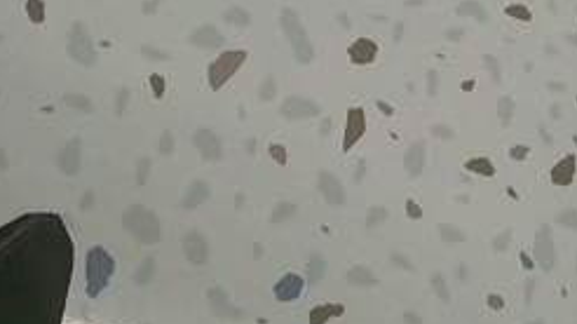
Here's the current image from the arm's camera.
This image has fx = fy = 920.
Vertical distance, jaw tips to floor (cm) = 27.6
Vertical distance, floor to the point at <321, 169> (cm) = 0.0
